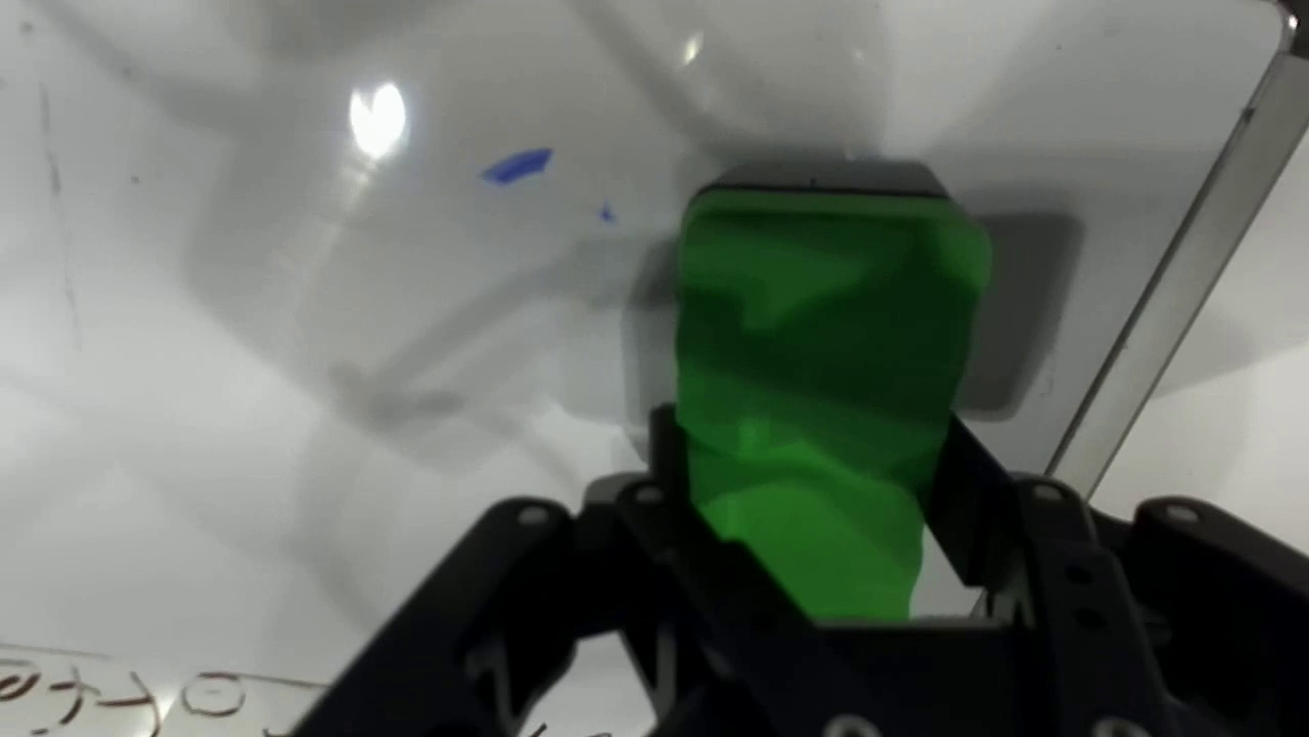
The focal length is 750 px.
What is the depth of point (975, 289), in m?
0.134
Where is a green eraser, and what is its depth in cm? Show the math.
Pixel: (833, 279)
Endpoints: (677, 399), (950, 411)
Size in the image = √((950 − 677)² + (411 − 399)²) = 273 px
Real size ≈ 5.3 cm
Depth = focal length × real size / size in the image = 750 × 5.3 / 273 = 14.6 cm
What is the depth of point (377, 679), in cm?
8.5
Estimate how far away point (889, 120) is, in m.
0.143
